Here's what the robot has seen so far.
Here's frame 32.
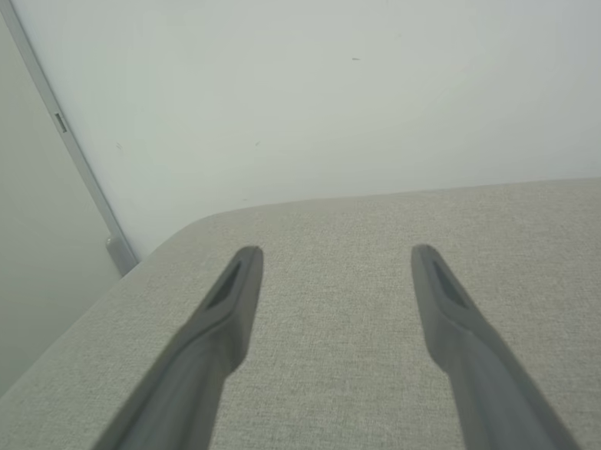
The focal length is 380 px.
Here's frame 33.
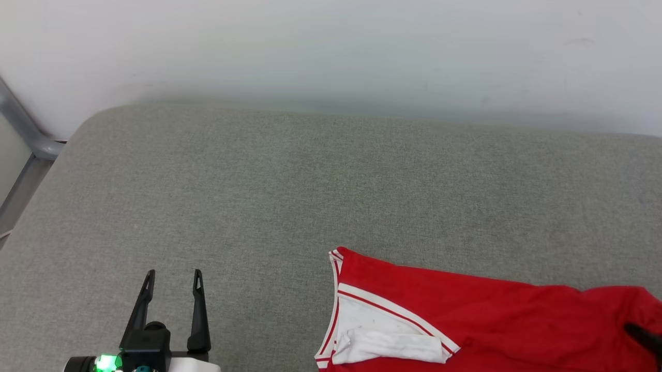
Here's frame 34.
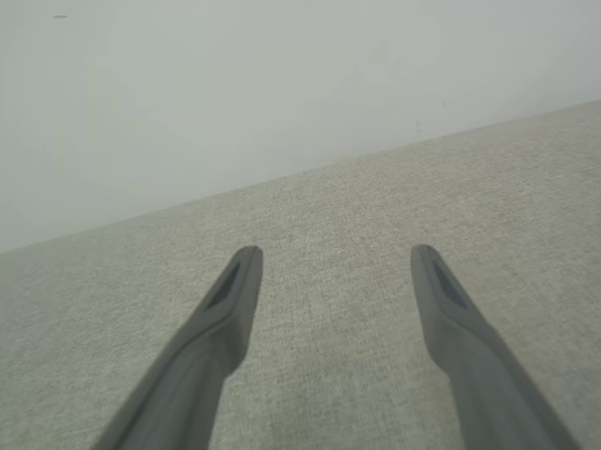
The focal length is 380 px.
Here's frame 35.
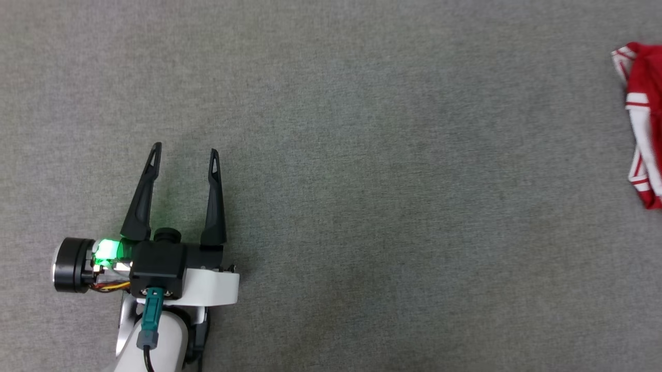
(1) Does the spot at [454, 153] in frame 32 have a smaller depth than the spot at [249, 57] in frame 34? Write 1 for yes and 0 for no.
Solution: 0
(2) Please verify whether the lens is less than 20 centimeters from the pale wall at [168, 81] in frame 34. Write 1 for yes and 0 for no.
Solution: 0
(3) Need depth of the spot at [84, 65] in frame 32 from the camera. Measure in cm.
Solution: 77.2
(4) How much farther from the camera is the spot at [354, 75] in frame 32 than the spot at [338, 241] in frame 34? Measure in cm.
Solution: 41.2
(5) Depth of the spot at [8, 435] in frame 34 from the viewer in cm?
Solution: 15.9
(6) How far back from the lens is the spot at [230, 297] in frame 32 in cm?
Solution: 8.9
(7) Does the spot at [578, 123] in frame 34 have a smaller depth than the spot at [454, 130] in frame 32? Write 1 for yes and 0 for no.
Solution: 1
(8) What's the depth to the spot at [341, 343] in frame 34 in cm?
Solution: 14.9
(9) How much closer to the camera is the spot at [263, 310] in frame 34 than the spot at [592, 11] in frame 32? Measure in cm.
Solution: 29.6
